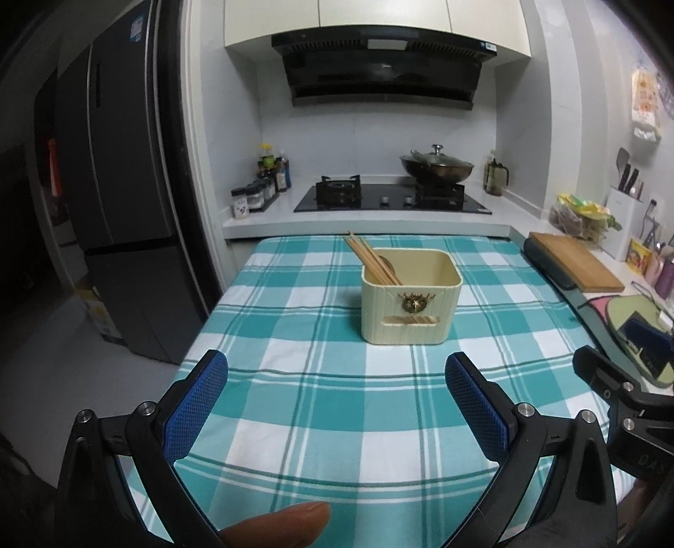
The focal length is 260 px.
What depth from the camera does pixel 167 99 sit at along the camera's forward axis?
0.53 m

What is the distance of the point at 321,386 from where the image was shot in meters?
0.37

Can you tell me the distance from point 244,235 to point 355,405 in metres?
0.70

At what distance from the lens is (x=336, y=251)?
0.75 meters

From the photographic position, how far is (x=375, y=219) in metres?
0.80

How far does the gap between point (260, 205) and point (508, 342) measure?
912mm

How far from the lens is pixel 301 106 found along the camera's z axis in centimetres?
109.3

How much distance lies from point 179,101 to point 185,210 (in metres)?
0.37

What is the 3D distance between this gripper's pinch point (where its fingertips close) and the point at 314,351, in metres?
0.32

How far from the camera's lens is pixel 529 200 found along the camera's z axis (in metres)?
0.87

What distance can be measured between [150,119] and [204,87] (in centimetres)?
21.5

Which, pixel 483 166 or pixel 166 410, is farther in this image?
pixel 483 166

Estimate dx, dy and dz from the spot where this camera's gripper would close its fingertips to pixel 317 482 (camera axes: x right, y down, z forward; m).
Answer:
(-0.021, 0.210, 0.113)

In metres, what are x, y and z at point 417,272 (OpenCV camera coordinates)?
(0.162, -0.012, 0.492)

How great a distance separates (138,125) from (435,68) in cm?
120.3

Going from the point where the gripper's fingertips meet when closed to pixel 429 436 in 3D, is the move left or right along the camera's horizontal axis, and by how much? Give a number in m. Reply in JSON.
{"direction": "right", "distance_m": 0.125}

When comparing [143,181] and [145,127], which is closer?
[145,127]

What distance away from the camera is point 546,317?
435 millimetres

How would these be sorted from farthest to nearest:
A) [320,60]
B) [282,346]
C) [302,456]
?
1. [320,60]
2. [282,346]
3. [302,456]

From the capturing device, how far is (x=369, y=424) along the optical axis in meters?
0.31

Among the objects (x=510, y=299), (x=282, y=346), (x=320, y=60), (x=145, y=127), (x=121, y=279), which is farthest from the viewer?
(x=121, y=279)

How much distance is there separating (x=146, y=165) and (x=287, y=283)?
687mm

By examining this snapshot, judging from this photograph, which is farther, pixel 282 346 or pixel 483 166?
pixel 483 166

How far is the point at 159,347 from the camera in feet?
3.94

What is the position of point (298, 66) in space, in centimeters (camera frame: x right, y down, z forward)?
(-15.6, -90.7, 82.7)

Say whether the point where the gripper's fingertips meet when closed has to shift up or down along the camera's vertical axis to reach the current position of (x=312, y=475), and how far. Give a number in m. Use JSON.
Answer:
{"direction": "down", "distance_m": 0.205}

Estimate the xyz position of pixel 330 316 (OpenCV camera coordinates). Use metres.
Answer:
(-0.010, 0.073, 0.511)
